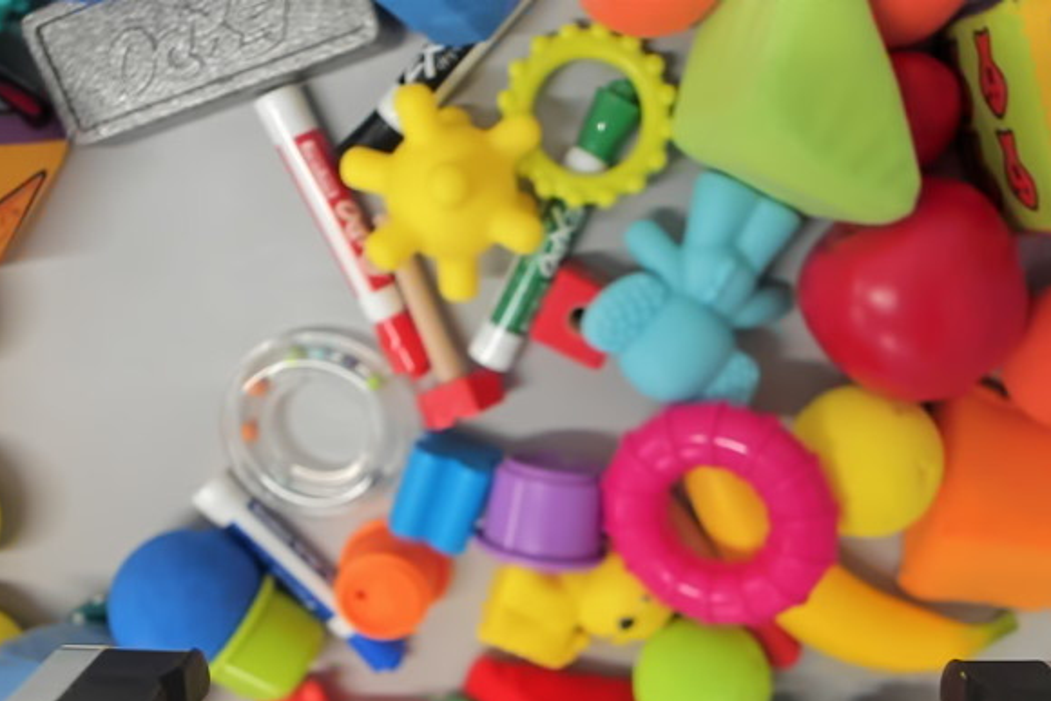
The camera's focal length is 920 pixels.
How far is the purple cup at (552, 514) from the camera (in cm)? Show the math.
Actual span ≈ 4.8 cm
Opposite edges: (489, 499), (602, 527)
Apparent span = sqrt((602 - 489)^2 + (527 - 499)^2) = 116 px
Depth = focal length * actual span / apparent span = 920 * 4.8 / 116 = 38.1 cm
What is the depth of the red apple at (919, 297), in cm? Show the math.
Actual span ≈ 6.7 cm
Opposite edges: (883, 227), (967, 387)
Apparent span = sqrt((967 - 883)^2 + (387 - 227)^2) = 181 px
Depth = focal length * actual span / apparent span = 920 * 6.7 / 181 = 34.1 cm
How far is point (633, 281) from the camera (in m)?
0.350
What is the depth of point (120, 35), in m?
0.338
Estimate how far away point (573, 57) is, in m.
0.350
